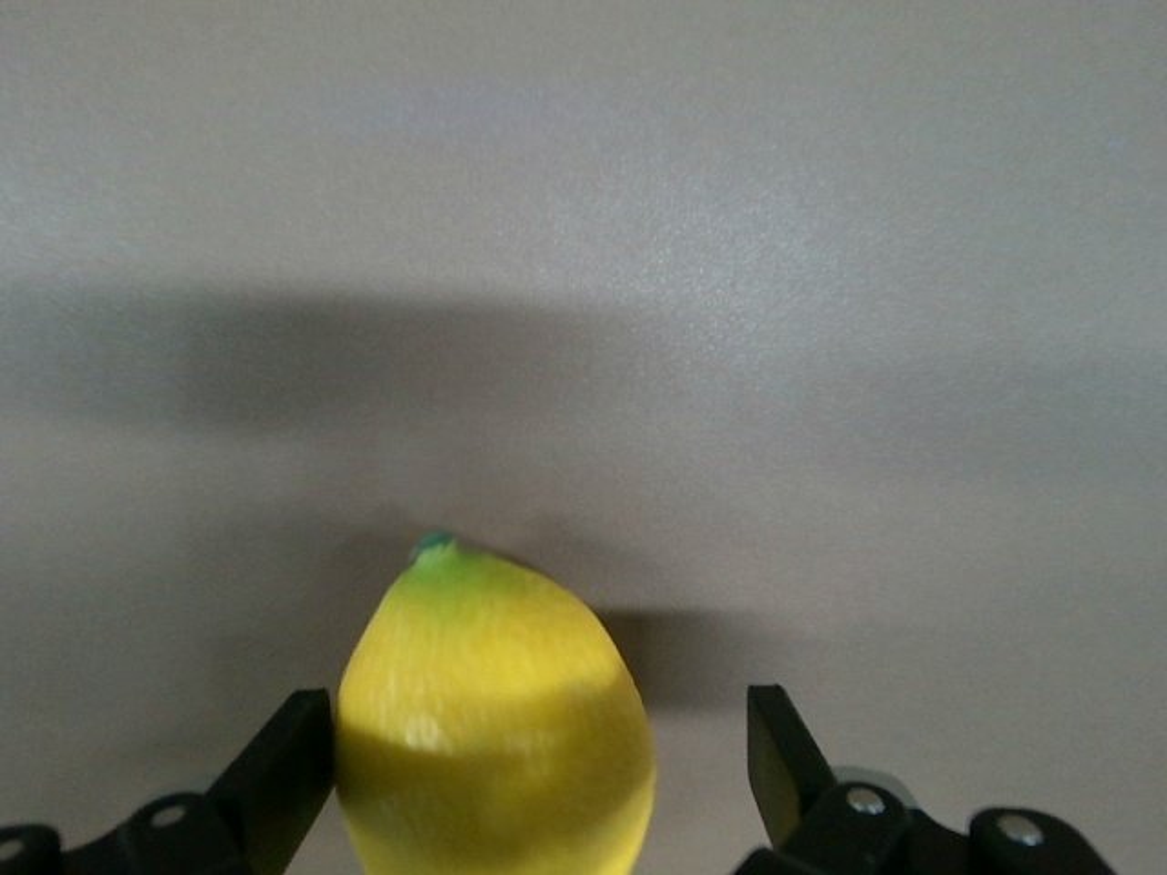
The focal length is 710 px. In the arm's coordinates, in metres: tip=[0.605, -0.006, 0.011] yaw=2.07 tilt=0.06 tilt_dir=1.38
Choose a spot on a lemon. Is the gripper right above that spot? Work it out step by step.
Lemon: pixel (496, 739)
Going straight down, the gripper lands at: (541, 697)
Gap right in the image ≈ -0.008 m
Gap up in the image ≈ 0.012 m (as if seen from straight overhead; perspective puts the point's pixel below the landing spot)
Image right, in the arm's axes = (cos(yaw), sin(yaw)) = (cos(2.07), sin(2.07)) = (-0.479, 0.878)
Image up, in the arm's axes = (-sin(yaw), cos(yaw)) = (-0.878, -0.479)
Move = gap right × image right + gap up × image up = -0.008 × (-0.479, 0.878) + 0.012 × (-0.878, -0.479) = (-0.007, -0.013) m
New position = tip + move = (0.605, -0.006) + (-0.007, -0.013) = (0.598, -0.019) m
Distance to move = √((-0.007)² + (-0.013)²) = 0.015 m
Lined up (within 0.02 m)? 0.015 < 0.02, so yes
